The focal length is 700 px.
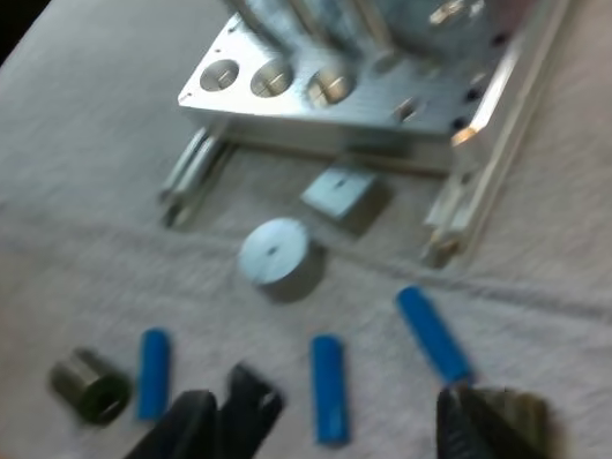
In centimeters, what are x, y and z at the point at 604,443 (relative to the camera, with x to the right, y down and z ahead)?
(14.2, 10.2, 33.9)

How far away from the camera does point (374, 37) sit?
0.484 meters

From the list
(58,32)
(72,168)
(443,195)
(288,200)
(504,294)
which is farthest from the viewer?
(58,32)

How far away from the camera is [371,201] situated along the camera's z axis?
18.08 inches

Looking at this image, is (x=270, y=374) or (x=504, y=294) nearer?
(x=504, y=294)

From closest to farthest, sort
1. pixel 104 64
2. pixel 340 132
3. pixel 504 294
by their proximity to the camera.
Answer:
pixel 504 294 → pixel 340 132 → pixel 104 64

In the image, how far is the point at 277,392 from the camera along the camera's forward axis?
42.6cm

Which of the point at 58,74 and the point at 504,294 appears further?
the point at 58,74

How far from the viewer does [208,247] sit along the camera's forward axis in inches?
20.60

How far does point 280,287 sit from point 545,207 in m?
0.169

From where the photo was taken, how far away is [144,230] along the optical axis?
56.3cm

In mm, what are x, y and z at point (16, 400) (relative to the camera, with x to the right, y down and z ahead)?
(-216, 128, 523)

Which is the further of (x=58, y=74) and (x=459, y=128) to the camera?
(x=58, y=74)

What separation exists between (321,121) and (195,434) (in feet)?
1.254

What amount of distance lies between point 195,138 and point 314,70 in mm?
124

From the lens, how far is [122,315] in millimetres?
523

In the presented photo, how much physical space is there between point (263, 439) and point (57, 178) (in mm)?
360

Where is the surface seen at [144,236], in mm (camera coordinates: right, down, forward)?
(-129, 6, 559)

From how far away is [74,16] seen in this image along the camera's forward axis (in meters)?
0.819

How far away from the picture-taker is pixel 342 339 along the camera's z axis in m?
0.432

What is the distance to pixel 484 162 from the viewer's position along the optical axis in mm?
425

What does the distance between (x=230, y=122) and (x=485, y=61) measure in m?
0.190

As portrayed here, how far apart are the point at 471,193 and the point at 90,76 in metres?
0.465
